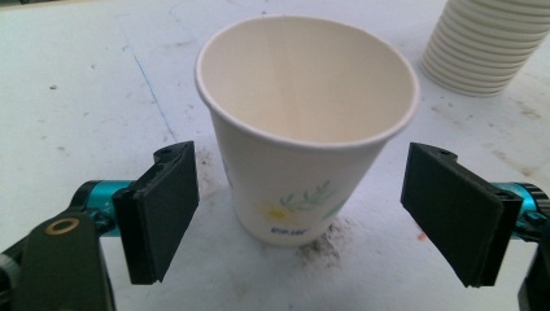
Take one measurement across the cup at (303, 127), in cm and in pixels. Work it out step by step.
Physical size ≈ 6.2 cm
Opposite edges: (202, 50), (363, 172)
Apparent size = sqrt((363 - 202)^2 + (172 - 50)^2) = 202 px
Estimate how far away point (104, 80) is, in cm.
21.2
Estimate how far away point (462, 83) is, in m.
0.223
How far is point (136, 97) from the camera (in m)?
0.201
